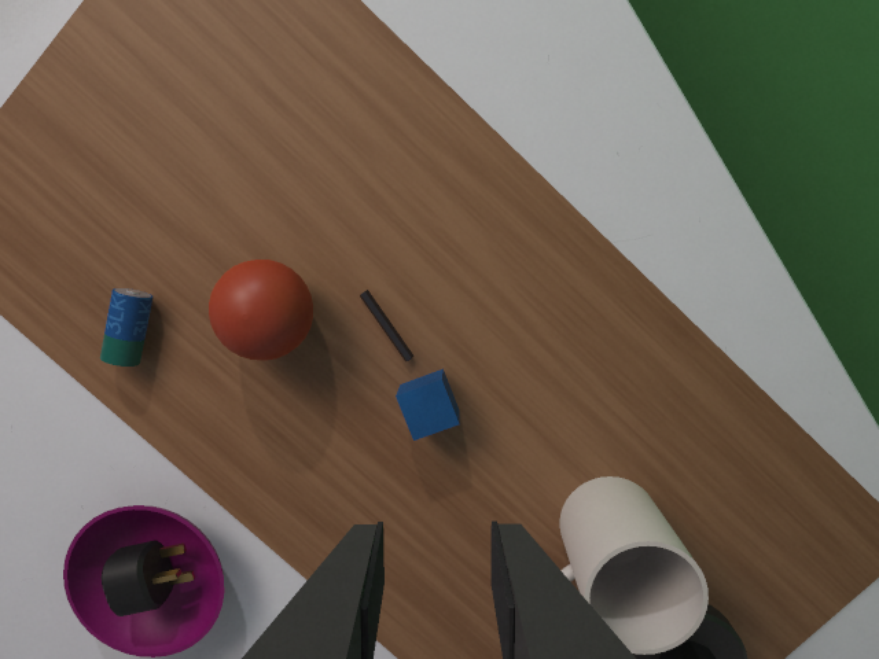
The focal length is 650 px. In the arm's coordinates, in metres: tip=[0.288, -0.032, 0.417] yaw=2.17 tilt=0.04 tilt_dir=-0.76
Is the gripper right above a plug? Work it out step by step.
Plug: at (142, 577)
Spot straight below the gripper: (454, 326)
Offset right in the image ≈ -0.217 m
Offset up in the image ≈ -0.168 m
Image right, in the arm's axes = (cos(yaw), sin(yaw)) = (cos(2.17), sin(2.17)) = (-0.564, 0.826)
Image up, in the arm's axes = (-sin(yaw), cos(yaw)) = (-0.826, -0.564)
Move = offset right × image right + offset up × image up = -0.217 × (-0.564, 0.826) + (-0.168) × (-0.826, -0.564) = (0.261, -0.084) m
Goal = tip + move = (0.288, -0.032) + (0.261, -0.084) = (0.549, -0.116) m
Length of the move = √(0.261² + (-0.084)²) = 0.274 m
Lined up (within 0.02 m)? 0.274 ≥ 0.02, so no
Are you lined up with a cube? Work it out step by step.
Cube: at (427, 404)
Spot straight below the gripper: (454, 326)
Offset right in the image ≈ -0.018 m
Offset up in the image ≈ -0.047 m
Image right, in the arm's axes = (cos(yaw), sin(yaw)) = (cos(2.17), sin(2.17)) = (-0.564, 0.826)
Image up, in the arm's axes = (-sin(yaw), cos(yaw)) = (-0.826, -0.564)
Move = offset right × image right + offset up × image up = -0.018 × (-0.564, 0.826) + (-0.047) × (-0.826, -0.564) = (0.049, 0.012) m
Goal = tip + move = (0.288, -0.032) + (0.049, 0.012) = (0.337, -0.020) m
Length of the move = √(0.049² + 0.012²) = 0.050 m
Lined up (within 0.02 m)? 0.050 ≥ 0.02, so no
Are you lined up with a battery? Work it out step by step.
Battery: at (125, 327)
Spot straight below the gripper: (454, 326)
Offset right in the image ≈ -0.224 m
Offset up in the image ≈ 0.004 m
Image right, in the arm's axes = (cos(yaw), sin(yaw)) = (cos(2.17), sin(2.17)) = (-0.564, 0.826)
Image up, in the arm's axes = (-sin(yaw), cos(yaw)) = (-0.826, -0.564)
Move = offset right × image right + offset up × image up = -0.224 × (-0.564, 0.826) + 0.004 × (-0.826, -0.564) = (0.123, -0.187) m
Goal = tip + move = (0.288, -0.032) + (0.123, -0.187) = (0.411, -0.219) m
Length of the move = √(0.123² + (-0.187)²) = 0.224 m
Lined up (within 0.02 m)? 0.224 ≥ 0.02, so no
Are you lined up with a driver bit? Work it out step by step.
Driver bit: at (386, 326)
Spot straight below the gripper: (454, 326)
Offset right in the image ≈ -0.047 m
Offset up in the image ≈ 0.002 m
Image right, in the arm's axes = (cos(yaw), sin(yaw)) = (cos(2.17), sin(2.17)) = (-0.564, 0.826)
Image up, in the arm's axes = (-sin(yaw), cos(yaw)) = (-0.826, -0.564)
Move = offset right × image right + offset up × image up = -0.047 × (-0.564, 0.826) + 0.002 × (-0.826, -0.564) = (0.025, -0.040) m
Goal = tip + move = (0.288, -0.032) + (0.025, -0.040) = (0.313, -0.072) m
Length of the move = √(0.025² + (-0.040)²) = 0.047 m
Lined up (within 0.02 m)? 0.047 ≥ 0.02, so no
